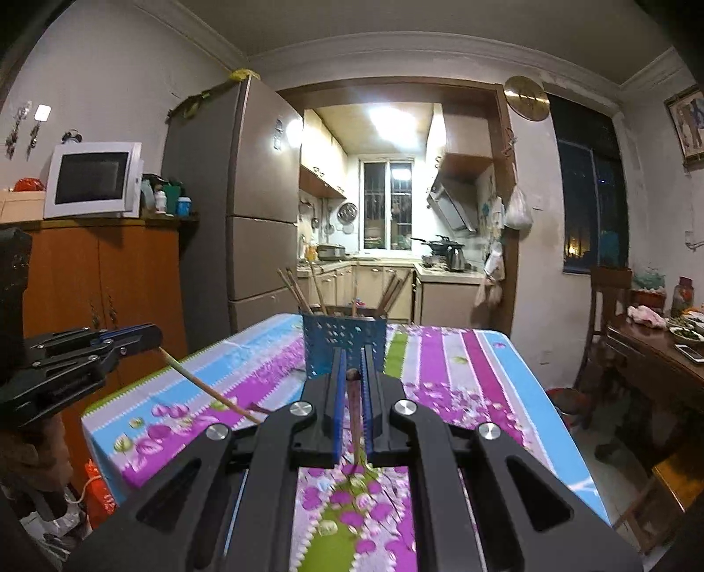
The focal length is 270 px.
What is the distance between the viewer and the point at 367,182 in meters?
3.69

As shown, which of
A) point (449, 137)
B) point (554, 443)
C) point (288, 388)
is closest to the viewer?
point (554, 443)

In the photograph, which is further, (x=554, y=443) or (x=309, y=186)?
(x=309, y=186)

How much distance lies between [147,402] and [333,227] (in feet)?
11.77

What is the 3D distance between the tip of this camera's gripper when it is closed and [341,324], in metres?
0.31

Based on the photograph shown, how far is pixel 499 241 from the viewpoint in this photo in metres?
1.50

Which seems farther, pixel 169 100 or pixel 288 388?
pixel 169 100

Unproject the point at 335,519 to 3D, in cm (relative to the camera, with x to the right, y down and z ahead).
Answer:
(-1.9, 23.0, 19.9)

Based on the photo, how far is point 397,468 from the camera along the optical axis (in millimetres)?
274

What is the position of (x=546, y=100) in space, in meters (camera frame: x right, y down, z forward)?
(1.313, -1.302, 1.125)

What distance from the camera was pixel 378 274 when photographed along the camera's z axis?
10.910 ft

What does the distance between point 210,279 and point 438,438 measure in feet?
3.94

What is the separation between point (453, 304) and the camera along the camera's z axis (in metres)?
1.79

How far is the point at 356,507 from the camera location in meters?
0.22

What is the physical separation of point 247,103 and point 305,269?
1.30 meters

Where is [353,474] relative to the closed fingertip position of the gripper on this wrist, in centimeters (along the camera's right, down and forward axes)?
(-0.2, 18.1, 13.8)

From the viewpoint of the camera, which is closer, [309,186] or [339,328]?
[339,328]

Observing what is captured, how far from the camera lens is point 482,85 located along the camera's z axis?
4.060 feet

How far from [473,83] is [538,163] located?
672 millimetres

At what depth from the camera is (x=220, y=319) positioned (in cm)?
108.2

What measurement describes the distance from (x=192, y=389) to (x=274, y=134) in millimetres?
1230

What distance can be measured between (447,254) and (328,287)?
1.10 meters

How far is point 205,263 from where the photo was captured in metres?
1.06

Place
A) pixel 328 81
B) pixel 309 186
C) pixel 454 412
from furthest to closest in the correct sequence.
pixel 309 186
pixel 328 81
pixel 454 412

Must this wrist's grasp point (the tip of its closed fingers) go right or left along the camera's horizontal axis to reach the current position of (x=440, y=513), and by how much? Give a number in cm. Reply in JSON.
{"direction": "right", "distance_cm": 1.7}

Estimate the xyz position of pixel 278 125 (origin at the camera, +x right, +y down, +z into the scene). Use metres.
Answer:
(-0.393, -0.863, 1.173)

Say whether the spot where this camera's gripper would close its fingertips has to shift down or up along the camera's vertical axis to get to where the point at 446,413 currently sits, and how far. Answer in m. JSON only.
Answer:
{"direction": "down", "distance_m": 0.161}
